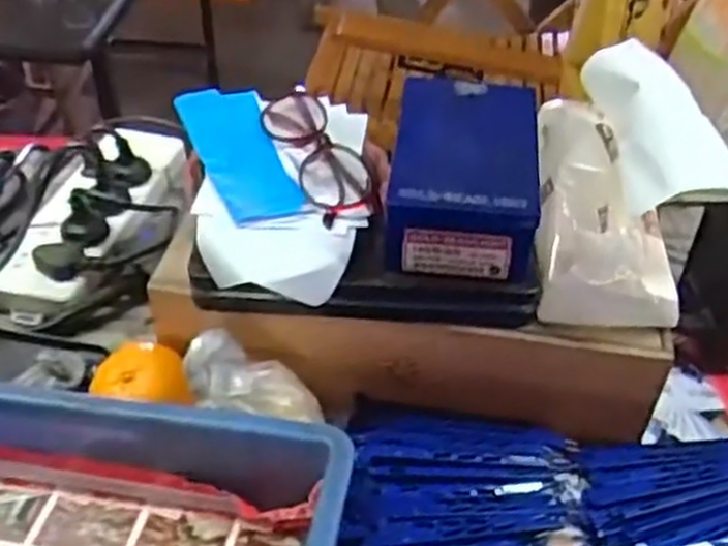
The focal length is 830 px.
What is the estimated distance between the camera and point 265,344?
0.567 meters

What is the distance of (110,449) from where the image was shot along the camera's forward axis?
20.71 inches

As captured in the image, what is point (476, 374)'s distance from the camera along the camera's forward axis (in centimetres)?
54.5

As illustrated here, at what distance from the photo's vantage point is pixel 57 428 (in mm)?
521

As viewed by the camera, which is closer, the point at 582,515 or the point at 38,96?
the point at 582,515

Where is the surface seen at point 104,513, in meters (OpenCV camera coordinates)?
(-0.161, 0.150, 0.526)

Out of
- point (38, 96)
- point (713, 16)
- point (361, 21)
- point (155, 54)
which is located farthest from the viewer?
point (155, 54)

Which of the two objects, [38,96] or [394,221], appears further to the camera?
[38,96]

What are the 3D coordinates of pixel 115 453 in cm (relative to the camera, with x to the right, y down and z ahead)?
(-15.6, 11.3, 52.8)

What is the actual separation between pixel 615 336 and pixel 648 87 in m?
0.161

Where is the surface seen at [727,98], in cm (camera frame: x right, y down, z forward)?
(35.0, -16.8, 77.7)

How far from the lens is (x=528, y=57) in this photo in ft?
5.938

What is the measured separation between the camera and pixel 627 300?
50.0 centimetres

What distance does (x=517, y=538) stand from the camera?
19.51 inches

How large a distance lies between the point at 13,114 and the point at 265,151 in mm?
1665

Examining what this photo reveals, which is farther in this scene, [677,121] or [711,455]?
[711,455]

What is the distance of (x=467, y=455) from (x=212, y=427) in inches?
6.46

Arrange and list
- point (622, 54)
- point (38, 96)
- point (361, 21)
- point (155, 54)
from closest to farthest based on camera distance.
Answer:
point (622, 54) < point (361, 21) < point (38, 96) < point (155, 54)

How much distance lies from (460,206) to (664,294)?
0.143 m

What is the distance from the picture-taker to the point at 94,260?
0.658 meters

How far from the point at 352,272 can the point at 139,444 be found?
0.169 meters

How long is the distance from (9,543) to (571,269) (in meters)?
0.379

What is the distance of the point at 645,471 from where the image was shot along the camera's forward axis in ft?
1.797
